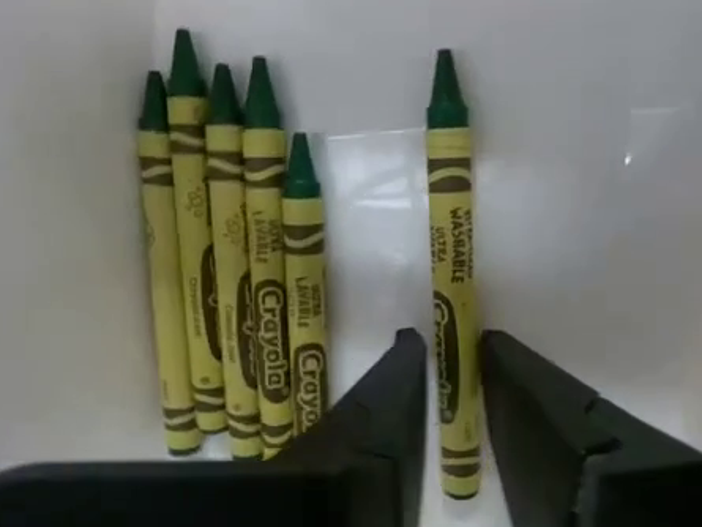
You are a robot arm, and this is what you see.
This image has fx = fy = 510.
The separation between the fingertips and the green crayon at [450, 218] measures 29 millimetres.
